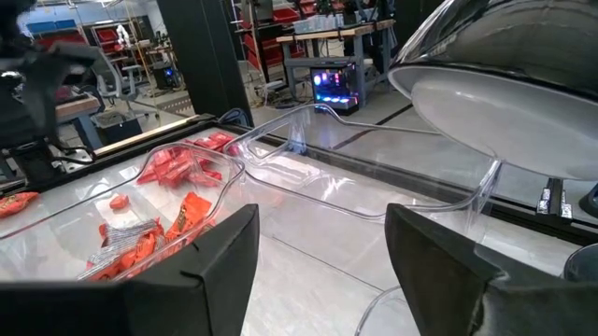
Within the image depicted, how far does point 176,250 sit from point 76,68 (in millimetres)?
246

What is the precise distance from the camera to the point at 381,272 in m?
0.281

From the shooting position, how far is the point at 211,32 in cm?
266.5

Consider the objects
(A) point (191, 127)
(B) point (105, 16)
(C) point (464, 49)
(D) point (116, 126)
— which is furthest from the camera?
(B) point (105, 16)

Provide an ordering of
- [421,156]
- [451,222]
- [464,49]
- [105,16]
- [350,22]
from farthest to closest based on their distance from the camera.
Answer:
1. [105,16]
2. [350,22]
3. [421,156]
4. [451,222]
5. [464,49]

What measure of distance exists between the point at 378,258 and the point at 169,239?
21.7 cm

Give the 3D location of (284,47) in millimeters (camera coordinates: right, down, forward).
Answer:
(-162, -1378, 3458)

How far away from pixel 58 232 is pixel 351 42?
124.26 inches

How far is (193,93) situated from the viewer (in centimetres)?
319.2

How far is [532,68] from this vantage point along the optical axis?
10.1 cm

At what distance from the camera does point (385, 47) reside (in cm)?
337.6

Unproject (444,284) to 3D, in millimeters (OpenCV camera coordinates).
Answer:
(35, 28, 72)

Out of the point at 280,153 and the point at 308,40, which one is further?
the point at 308,40

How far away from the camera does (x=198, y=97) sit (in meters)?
3.169

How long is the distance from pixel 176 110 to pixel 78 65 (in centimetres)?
402.9

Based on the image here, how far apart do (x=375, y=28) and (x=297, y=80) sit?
101.1 centimetres

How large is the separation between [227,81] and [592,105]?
2.946 metres

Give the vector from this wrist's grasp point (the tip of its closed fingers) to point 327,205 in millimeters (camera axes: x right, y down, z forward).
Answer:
(24, 28, 259)

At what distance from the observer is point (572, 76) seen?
0.318 ft

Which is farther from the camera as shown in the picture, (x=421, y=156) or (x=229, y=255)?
(x=421, y=156)

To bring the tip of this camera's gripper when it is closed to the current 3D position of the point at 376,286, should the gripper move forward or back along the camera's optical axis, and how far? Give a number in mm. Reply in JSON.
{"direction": "forward", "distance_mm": 159}

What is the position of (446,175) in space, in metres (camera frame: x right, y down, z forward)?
(0.193, 0.011, 0.395)

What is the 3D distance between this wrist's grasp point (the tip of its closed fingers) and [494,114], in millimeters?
77

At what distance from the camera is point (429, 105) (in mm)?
149

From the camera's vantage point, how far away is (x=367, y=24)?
303.7cm

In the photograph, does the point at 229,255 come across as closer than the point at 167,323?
No

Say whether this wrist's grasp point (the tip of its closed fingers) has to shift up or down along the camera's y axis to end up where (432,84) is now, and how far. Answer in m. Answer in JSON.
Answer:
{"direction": "up", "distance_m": 0.056}
